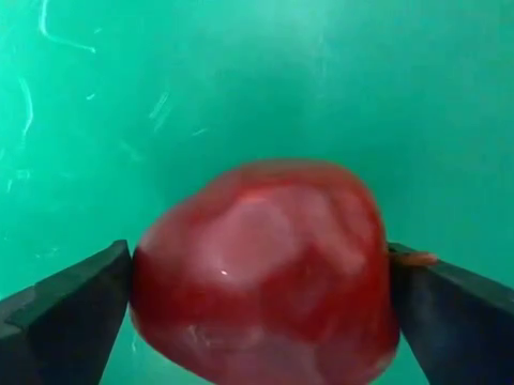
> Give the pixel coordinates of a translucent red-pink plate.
I'd need a view that shows the translucent red-pink plate, and this one doesn't.
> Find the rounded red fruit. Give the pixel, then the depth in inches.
(261, 272), 3.3 inches
